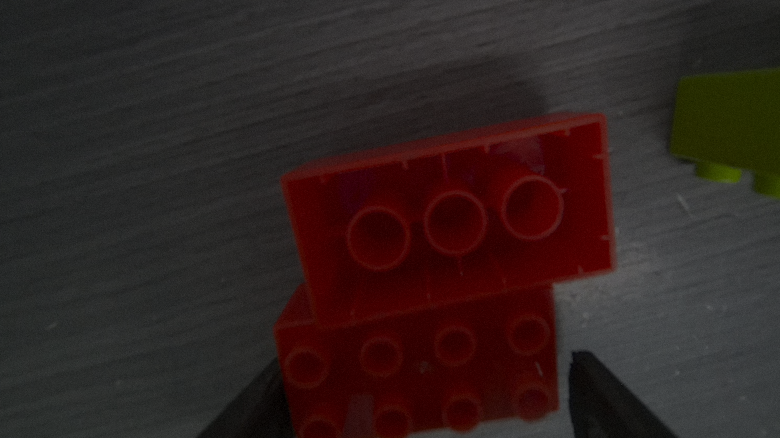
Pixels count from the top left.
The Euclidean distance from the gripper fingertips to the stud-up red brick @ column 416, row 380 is 0.6 inches.
